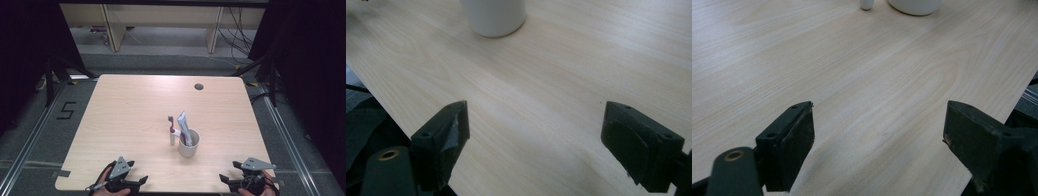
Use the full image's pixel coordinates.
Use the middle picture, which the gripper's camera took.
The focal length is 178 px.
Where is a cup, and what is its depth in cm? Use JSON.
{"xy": [493, 15], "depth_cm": 18.2}
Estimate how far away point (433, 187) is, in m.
0.067
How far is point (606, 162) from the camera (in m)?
0.122
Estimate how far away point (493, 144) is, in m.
0.141
